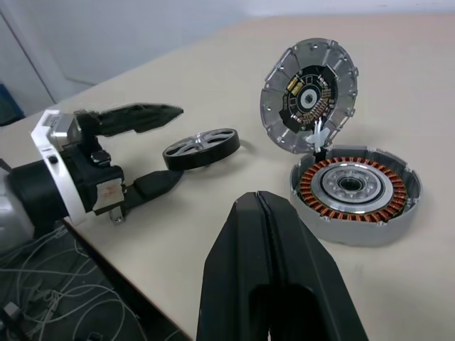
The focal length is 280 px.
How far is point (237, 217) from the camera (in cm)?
7.5
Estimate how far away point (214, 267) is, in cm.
6.5
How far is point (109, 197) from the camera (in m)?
0.218
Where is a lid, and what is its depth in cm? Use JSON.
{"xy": [308, 95], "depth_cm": 22.3}
